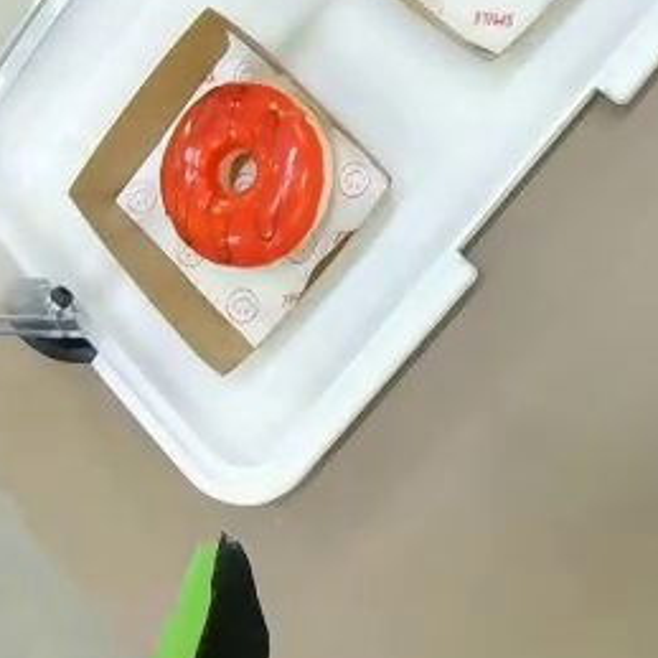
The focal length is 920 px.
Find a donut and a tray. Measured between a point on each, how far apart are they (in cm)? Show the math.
Donut: at (247, 171), depth ≈ 44.9 cm
Tray: at (450, 120), depth ≈ 44.2 cm
Difference in the image plane ≈ 10.3 cm
Depth difference = 44.9 − 44.2 = 0.7 cm
Straight-line distance = √(difference in the image plane² + depth difference²) = √(10.3² + 0.7²) = 10.3 cm
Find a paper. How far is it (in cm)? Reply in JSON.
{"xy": [252, 298], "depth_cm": 46.6}
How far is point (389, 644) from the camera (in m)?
0.447
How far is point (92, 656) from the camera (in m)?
1.488
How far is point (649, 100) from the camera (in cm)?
41.8
